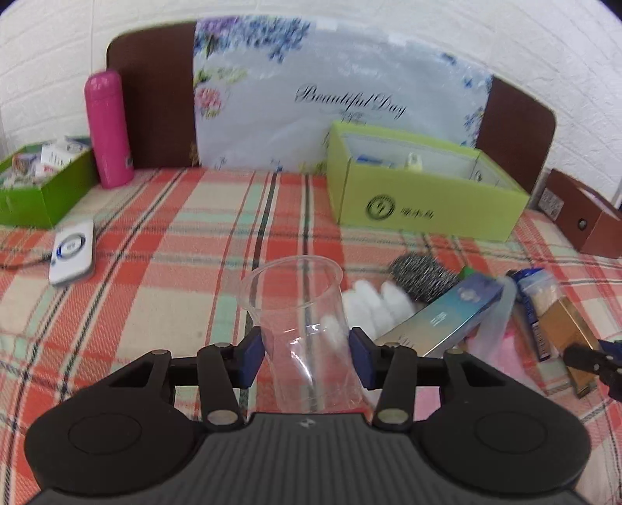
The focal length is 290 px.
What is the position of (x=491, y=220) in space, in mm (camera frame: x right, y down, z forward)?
(262, -60, 349)

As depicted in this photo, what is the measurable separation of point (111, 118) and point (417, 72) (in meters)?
0.48

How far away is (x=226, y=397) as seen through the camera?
0.225 ft

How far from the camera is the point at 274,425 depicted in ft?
0.19

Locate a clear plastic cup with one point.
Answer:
(299,323)

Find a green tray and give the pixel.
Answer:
[43,187]

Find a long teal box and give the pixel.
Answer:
(447, 319)

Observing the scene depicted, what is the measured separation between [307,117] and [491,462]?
45.8 centimetres

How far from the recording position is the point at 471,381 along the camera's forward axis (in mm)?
79

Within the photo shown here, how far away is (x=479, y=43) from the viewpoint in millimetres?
323

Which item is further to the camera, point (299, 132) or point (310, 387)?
point (299, 132)

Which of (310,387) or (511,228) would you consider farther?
(511,228)

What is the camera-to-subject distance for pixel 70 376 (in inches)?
6.57

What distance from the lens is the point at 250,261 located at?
0.29 meters

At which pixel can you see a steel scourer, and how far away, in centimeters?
(420,278), 25.6 centimeters

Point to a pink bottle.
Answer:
[111,132]

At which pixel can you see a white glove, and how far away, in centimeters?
(373,307), 25.2 centimeters

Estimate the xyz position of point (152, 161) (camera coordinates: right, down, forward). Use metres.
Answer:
(-0.272, -0.180, 0.436)

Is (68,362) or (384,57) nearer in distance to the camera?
(68,362)

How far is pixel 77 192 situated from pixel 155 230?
0.20m

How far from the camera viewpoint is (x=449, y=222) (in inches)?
13.90

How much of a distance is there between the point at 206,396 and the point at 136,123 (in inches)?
19.49

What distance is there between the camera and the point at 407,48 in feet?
1.09
